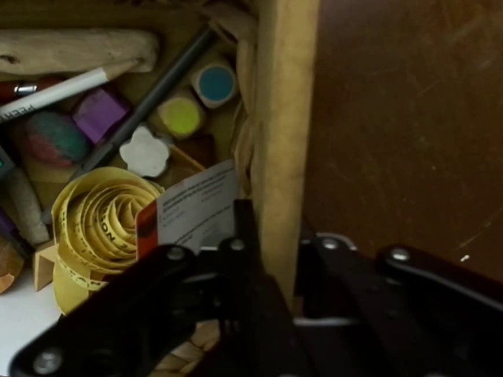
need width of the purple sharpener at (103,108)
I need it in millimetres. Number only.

25

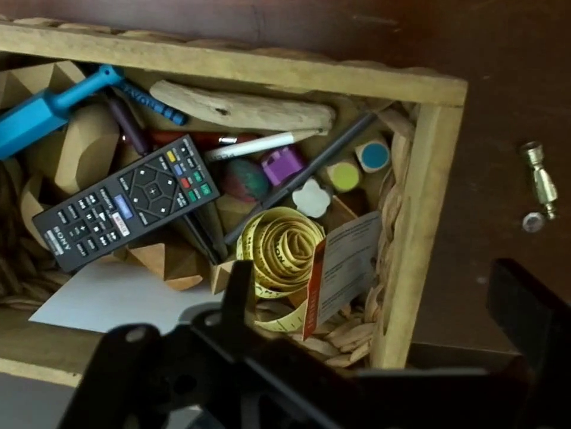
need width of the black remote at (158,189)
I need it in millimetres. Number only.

45

